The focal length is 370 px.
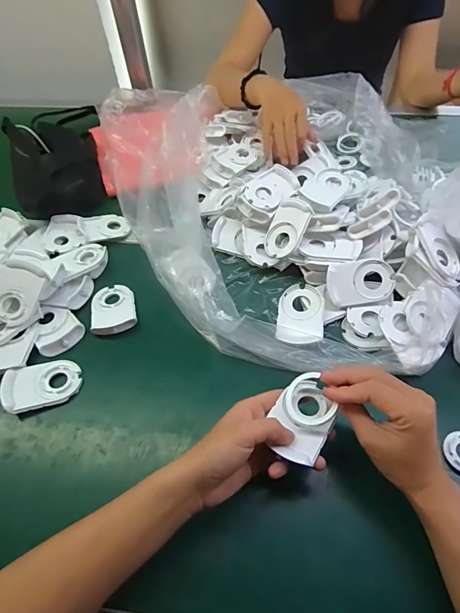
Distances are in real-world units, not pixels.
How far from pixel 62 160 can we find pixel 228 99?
0.458m

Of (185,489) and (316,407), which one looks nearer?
(185,489)

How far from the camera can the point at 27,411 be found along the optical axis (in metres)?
0.426

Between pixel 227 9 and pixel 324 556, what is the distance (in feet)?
5.475

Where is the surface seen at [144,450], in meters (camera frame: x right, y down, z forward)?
(-0.092, 0.154, 0.400)

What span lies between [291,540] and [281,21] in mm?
1008

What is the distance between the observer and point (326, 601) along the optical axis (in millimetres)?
318

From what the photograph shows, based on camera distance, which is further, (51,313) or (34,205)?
(34,205)

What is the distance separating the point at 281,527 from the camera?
1.169 ft

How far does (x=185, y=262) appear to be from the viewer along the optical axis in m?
0.518

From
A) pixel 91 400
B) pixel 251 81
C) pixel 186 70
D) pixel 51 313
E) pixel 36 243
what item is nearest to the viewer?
pixel 91 400

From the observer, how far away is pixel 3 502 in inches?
14.45

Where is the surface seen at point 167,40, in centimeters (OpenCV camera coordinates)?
(-24.6, -106.0, 147.4)

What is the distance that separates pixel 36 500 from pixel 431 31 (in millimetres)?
1102

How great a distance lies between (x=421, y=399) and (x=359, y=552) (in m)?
0.162

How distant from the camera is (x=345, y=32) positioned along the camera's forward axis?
822mm

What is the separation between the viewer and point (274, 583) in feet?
1.065

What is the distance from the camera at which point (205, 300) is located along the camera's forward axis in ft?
1.553

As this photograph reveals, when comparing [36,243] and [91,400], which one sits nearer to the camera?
[91,400]

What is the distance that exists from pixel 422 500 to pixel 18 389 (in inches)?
16.90

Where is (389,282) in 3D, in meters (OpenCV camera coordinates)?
(0.207, -0.031, 0.475)

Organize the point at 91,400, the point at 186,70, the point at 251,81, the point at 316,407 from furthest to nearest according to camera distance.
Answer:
the point at 186,70, the point at 251,81, the point at 91,400, the point at 316,407

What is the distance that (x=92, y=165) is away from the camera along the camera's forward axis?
2.260ft
